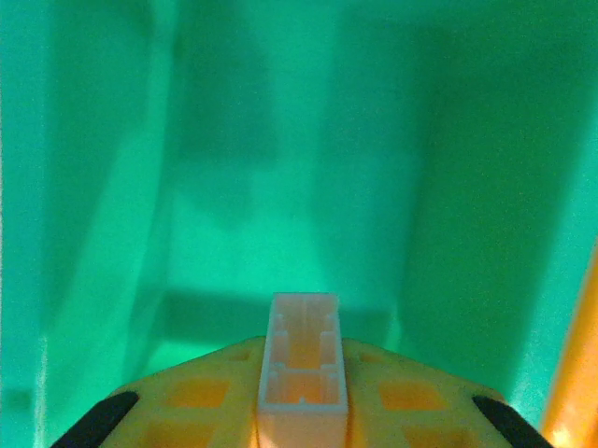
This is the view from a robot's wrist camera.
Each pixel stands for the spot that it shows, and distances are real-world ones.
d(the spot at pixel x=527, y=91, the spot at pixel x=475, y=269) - 4.9 centimeters
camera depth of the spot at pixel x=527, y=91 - 8.6 centimeters
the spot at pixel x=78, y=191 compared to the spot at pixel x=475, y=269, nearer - The spot at pixel x=78, y=191
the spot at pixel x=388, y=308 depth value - 15.7 centimeters
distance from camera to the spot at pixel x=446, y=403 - 6.0 centimeters
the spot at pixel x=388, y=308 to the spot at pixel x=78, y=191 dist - 12.4 centimeters
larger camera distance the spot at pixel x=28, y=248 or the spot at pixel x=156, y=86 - The spot at pixel x=156, y=86
